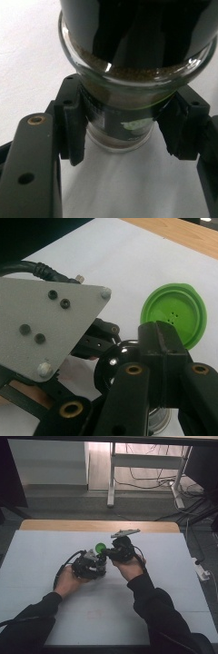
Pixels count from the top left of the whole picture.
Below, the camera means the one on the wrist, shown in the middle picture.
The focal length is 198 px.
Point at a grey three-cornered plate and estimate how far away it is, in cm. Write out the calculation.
Position in the image: (13, 317)
Edges: (19, 373), (28, 279)
Span in the image = √((28 − 19)² + (373 − 279)²) = 94 px
Real span ≈ 4.2 cm
Distance from the camera = focal length × real span ÷ span in the image = 198 × 4.2 ÷ 94 = 8.8 cm
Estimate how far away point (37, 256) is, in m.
0.395
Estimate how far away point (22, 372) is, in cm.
8.0
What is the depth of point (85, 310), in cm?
10.2
